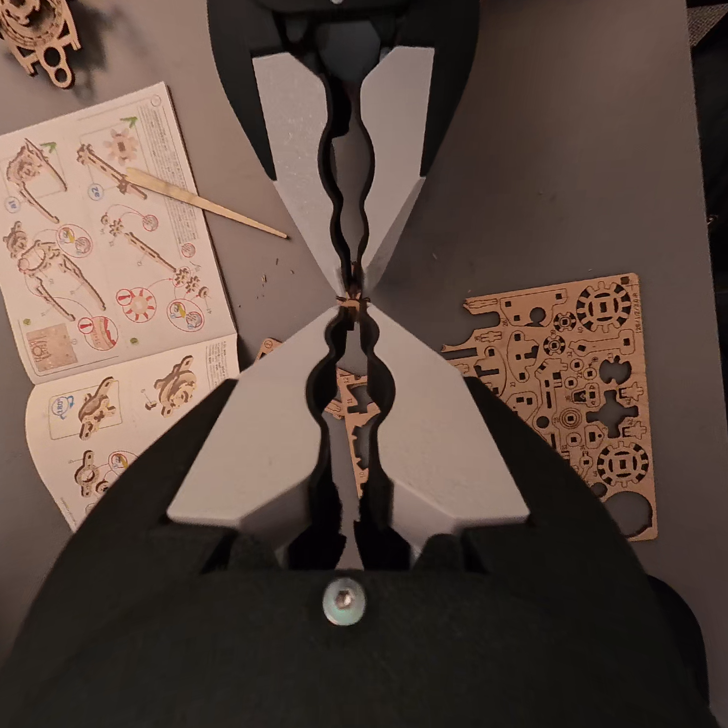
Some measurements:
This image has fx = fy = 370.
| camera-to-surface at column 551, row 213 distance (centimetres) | 21.5 |
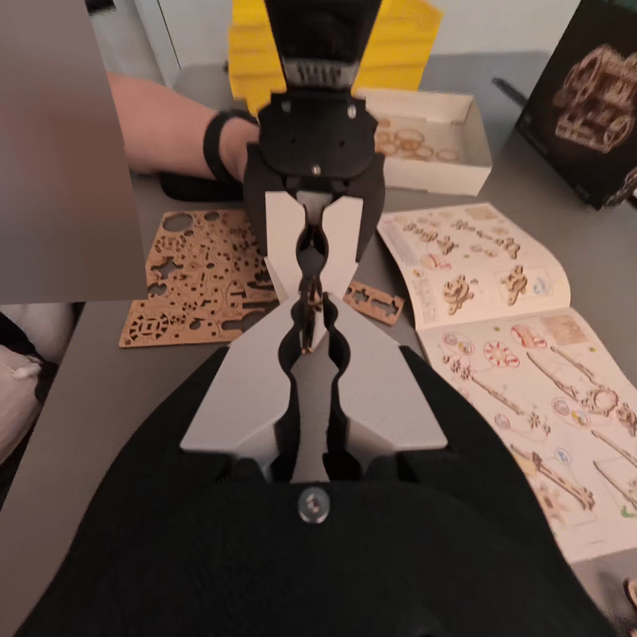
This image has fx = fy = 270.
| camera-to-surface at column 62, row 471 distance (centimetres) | 17.0 |
